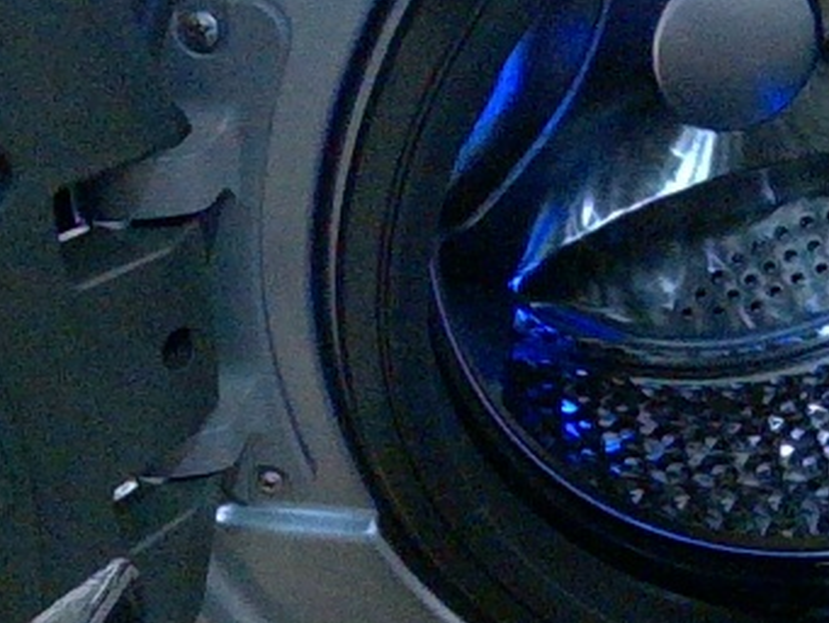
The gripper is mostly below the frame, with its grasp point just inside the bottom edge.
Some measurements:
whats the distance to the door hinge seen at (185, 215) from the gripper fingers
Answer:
17.0 centimeters
